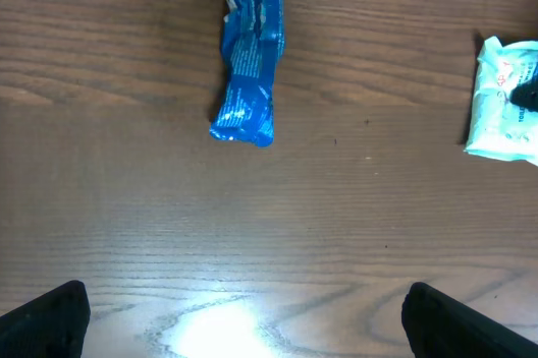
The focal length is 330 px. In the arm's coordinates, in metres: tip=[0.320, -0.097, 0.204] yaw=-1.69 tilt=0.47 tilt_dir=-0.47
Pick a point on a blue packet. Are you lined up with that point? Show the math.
Blue packet: at (254, 28)
Going straight down, the gripper lands at: (203, 215)
Error right in the picture ~ 0.039 m
Error up in the picture ~ 0.163 m
Picture right, in the arm's axes = (cos(yaw), sin(yaw)) = (cos(-1.69), sin(-1.69)) = (-0.119, -0.993)
Picture up, in the arm's axes = (-sin(yaw), cos(yaw)) = (0.993, -0.119)
Move = error right * picture right + error up * picture up = 0.039 * (-0.119, -0.993) + 0.163 * (0.993, -0.119) = (0.157, -0.058) m
Goal = tip + move = (0.320, -0.097) + (0.157, -0.058) = (0.477, -0.155) m
Distance to move = sqrt(0.157**2 + (-0.058)**2) = 0.167 m
Lined up (within 0.02 m)? 0.167 >= 0.02, so no
